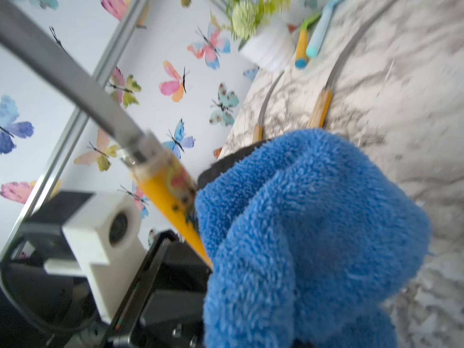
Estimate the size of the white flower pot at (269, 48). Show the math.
Actual size ≈ 11.2 cm
Opposite edges: (256, 31), (288, 63)
Apparent size = √((288 - 256)² + (63 - 31)²) = 45 px
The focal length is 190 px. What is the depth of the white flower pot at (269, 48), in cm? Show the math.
Distance = focal length · actual size / apparent size = 190 · 11.2 / 45 = 47.3 cm
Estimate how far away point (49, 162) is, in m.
0.509
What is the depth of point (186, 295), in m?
0.137
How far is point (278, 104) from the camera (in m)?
0.471
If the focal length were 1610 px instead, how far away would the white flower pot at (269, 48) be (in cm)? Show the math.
Distance = focal length · actual size / apparent size = 1610 · 11.2 / 45 = 400.7 cm
